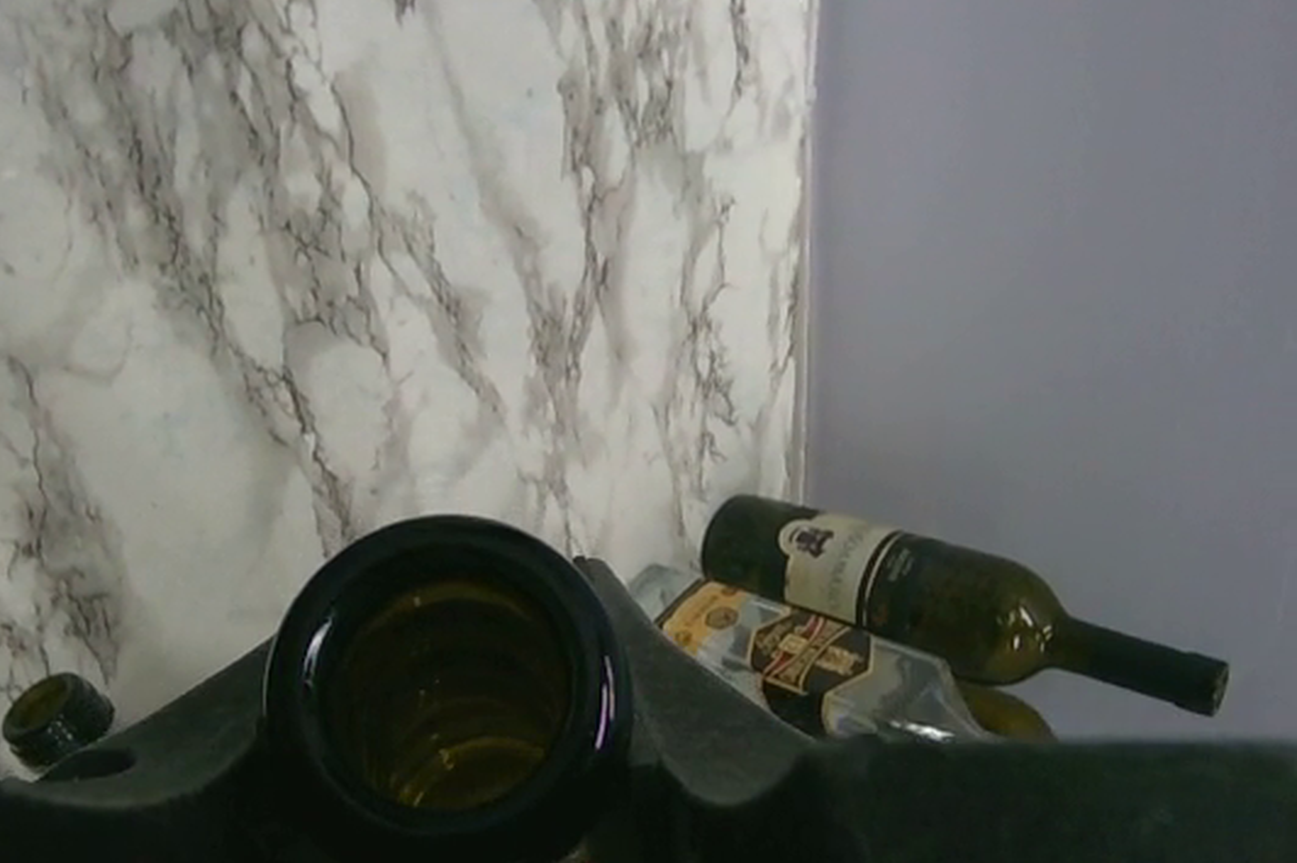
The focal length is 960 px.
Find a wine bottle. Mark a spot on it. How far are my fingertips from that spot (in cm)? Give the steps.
Where the fingertips would meet: at (486, 573), depth ~ 14.9 cm
Wine bottle: at (952, 600), depth ~ 53.5 cm
Ahead = object depth - fingertip depth = 53.5 - 14.9 = 38.6 cm
Right of the fingertips ~ 24.7 cm
Down from the fingertips ~ 6.7 cm
Total distance = sqrt(ahead**2 + right**2 + down**2) = sqrt(38.6**2 + 24.7**2 + 6.7**2) = 46.3 cm
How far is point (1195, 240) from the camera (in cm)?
51.9
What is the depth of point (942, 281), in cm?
62.7
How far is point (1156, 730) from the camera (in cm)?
59.5
